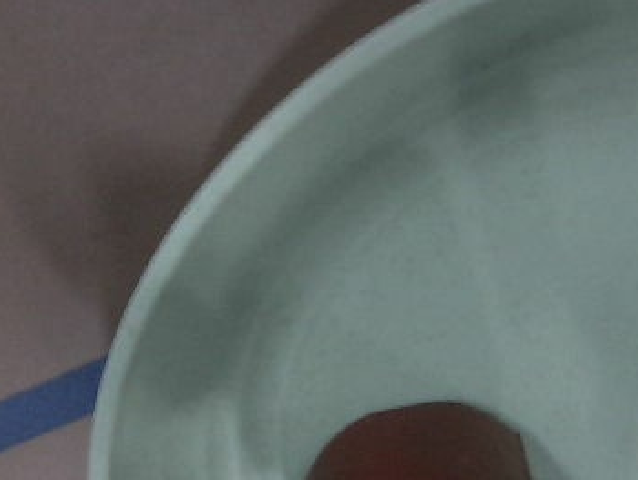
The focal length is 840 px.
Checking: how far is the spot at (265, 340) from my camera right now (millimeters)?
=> About 147 mm from the camera.
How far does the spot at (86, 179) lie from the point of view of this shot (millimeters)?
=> 142 mm or so.
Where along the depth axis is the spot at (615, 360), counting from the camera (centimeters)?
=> Roughly 15.3 cm from the viewpoint.
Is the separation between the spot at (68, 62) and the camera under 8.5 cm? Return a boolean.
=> False
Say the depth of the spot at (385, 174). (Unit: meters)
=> 0.135 m, roughly.
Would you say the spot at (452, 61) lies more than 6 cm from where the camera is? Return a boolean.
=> True
